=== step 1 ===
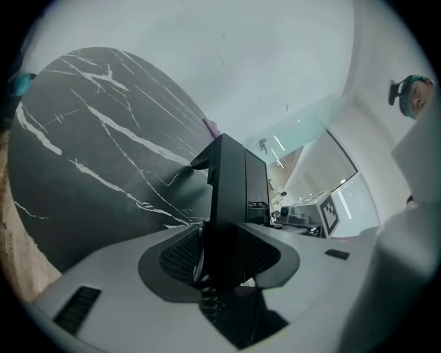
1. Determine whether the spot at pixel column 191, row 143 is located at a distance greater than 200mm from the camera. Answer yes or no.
yes
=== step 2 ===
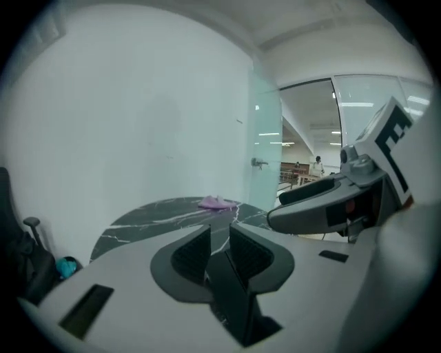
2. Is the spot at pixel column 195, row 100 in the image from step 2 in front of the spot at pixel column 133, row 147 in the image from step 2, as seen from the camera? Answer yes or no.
no
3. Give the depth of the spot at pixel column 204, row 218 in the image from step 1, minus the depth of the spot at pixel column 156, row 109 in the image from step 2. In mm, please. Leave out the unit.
-387
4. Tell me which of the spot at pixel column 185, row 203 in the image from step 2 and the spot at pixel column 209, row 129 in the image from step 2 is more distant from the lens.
spot at pixel column 209, row 129 in the image from step 2
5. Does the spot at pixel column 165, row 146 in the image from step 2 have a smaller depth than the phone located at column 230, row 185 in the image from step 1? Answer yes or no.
no
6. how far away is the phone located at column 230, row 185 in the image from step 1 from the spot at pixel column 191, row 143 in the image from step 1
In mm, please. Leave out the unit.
186
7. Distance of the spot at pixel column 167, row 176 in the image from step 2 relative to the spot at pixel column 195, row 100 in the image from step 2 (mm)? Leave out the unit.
612
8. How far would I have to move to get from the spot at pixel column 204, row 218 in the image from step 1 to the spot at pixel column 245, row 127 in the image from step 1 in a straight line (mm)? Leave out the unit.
950
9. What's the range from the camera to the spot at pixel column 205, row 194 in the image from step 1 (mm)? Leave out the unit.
202
